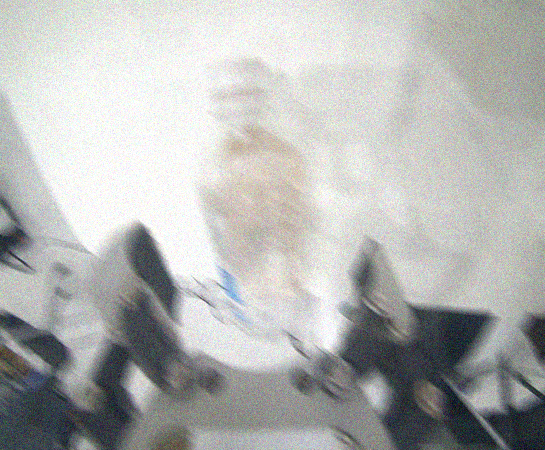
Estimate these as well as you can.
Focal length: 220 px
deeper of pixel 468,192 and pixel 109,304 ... Pixel 468,192.
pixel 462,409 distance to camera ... 55.2 centimetres.
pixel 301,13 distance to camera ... 11.0 centimetres.
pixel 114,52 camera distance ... 13.0 centimetres.
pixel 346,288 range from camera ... 20.1 centimetres.
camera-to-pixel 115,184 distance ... 18.4 centimetres.
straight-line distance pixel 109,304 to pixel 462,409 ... 91.7 centimetres.
